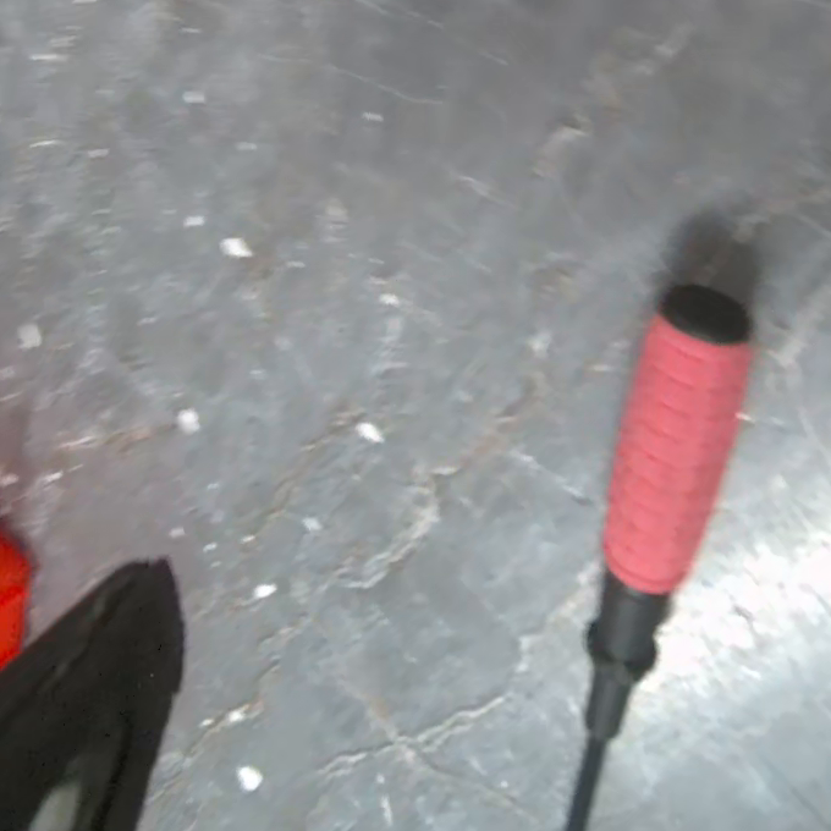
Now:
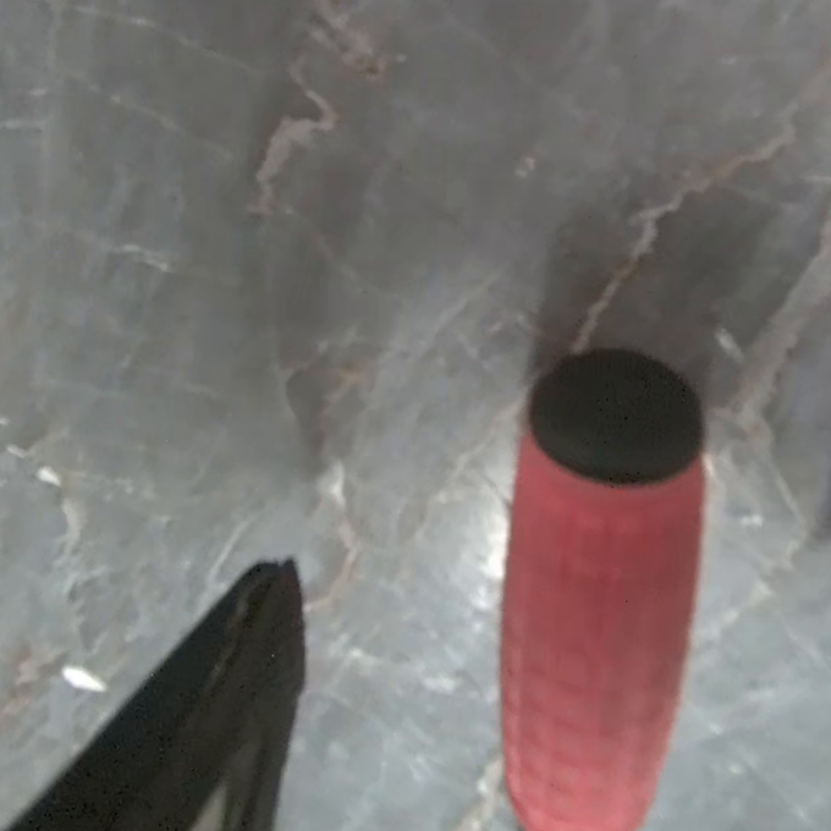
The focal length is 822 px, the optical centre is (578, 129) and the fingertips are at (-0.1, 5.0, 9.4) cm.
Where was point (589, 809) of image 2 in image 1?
[647, 548]
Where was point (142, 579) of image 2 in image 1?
[421, 376]
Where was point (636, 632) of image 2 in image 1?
[694, 436]
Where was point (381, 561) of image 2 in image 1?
[554, 400]
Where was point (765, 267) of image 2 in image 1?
[810, 266]
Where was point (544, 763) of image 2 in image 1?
[627, 509]
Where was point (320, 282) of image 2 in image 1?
[560, 220]
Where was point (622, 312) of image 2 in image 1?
[723, 274]
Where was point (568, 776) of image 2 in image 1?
[639, 519]
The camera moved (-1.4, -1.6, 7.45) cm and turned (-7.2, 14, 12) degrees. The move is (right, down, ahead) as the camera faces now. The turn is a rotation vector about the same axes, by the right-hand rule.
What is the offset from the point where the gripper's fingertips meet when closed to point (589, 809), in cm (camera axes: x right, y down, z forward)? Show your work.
Match in image 1: (647, 548)
Lens distortion: small
With the camera's turn undone = (647, 548) rotated by (7.2, -14, -12) degrees = (519, 423)
Shift in y = 423 - 809 = -386 px
Pixels from centre = 423 - 129 = 294 px
Depth = (focal length * move down - pixels from centre * move ahead) / shift = (822 * (-1.6) - 294 * 7.45) / (-386) = (-1315.2 - 2190.3) / (-386) = -3505.5 / (-386) = 9.1 cm
Right of the camera: about 0.1 cm
Down from the camera: about 7.1 cm
Offset = (right, down, depth) - fingertips = (0.1, 7.1, 9.1) - (-0.1, 5.0, 9.4) = (0.2, 2.1, -0.3) cm
Between the fingers? maybe
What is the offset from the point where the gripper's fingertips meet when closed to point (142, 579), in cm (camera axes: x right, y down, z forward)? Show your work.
Match in image 1: (421, 376)
Lens distortion: small
With the camera's turn undone = (421, 376) rotated by (7.2, -14, -12) degrees = (257, 330)
Shift in y = 330 - 579 = -249 px
Pixels from centre = 330 - 129 = 201 px
Depth = (focal length * move down - pixels from centre * move ahead) / shift = (822 * (-1.6) - 201 * 7.45) / (-249) = (-1315.2 - 1497.45) / (-249) = -2812.65 / (-249) = 11.3 cm
Right of the camera: about -6.0 cm
Down from the camera: about 5.8 cm
Offset = (right, down, depth) - fingertips = (-6.0, 5.8, 11.3) - (-0.1, 5.0, 9.4) = (-5.9, 0.8, 1.9) cm
Between the fingers? no
